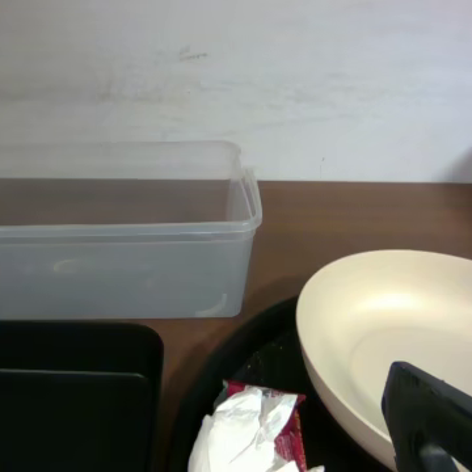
For the fingers to line up with the black tray @ 62,375, the hand should shift 8.5 cm to the left.
The approach-axis offset between the TCP and the black tray @ 62,375 is 16.1 cm.
